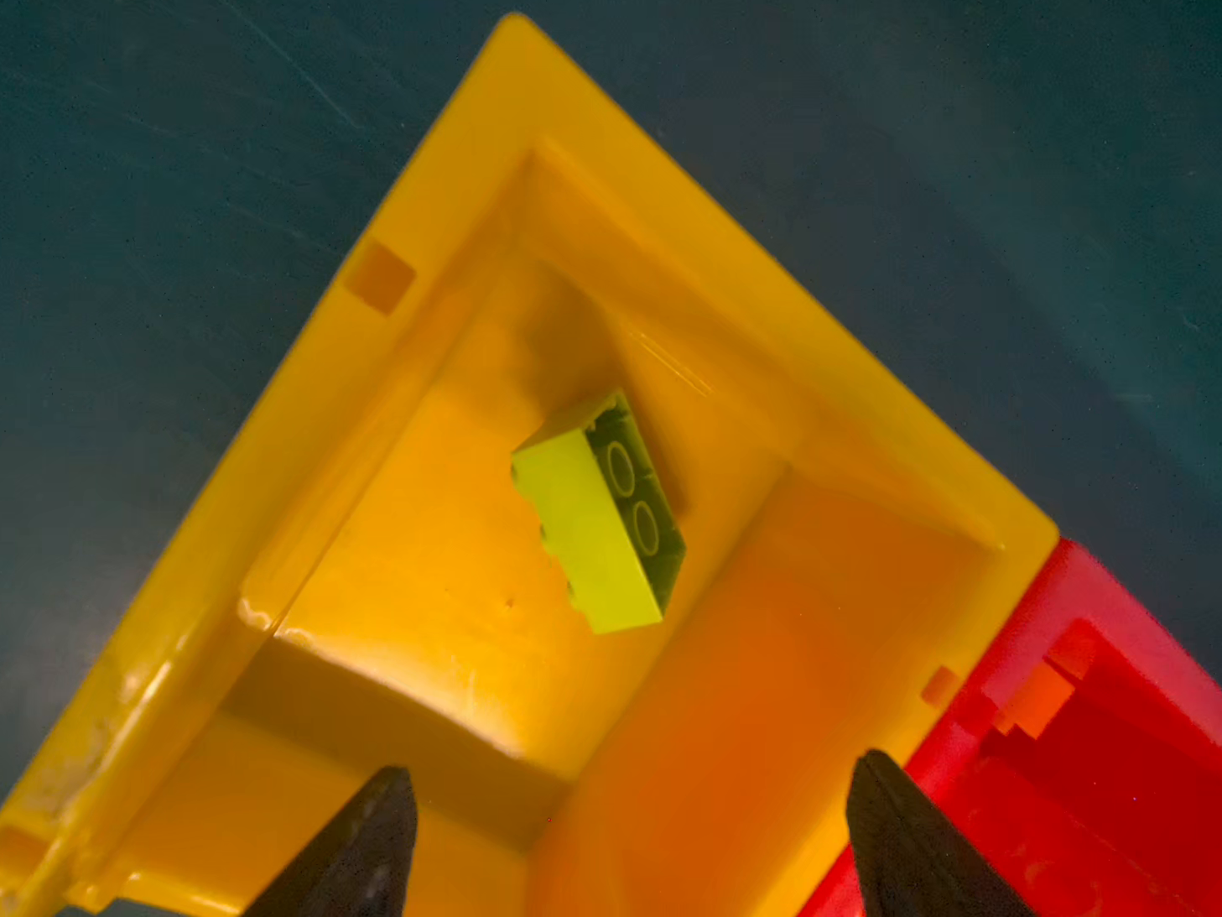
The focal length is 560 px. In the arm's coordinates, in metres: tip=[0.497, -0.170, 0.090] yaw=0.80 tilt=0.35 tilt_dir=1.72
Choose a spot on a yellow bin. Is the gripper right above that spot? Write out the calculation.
Yellow bin: pixel (356, 628)
Where the gripper would land: (562, 582)
Offset right in the image ≈ -0.057 m
Offset up in the image ≈ -0.007 m
Image right, in the arm's axes = (cos(yaw), sin(yaw)) = (cos(0.80), sin(0.80)) = (0.697, 0.717)
Image up, in the arm's axes = (-sin(yaw), cos(yaw)) = (-0.717, 0.697)
Move = offset right × image right + offset up × image up = -0.057 × (0.697, 0.717) + (-0.007) × (-0.717, 0.697) = (-0.035, -0.046) m
New position = tip + move = (0.497, -0.170) + (-0.035, -0.046) = (0.462, -0.216) m
Length of the move = √((-0.035)² + (-0.046)²) = 0.058 m
Lined up (within 0.02 m)? 0.058 ≥ 0.02, so no
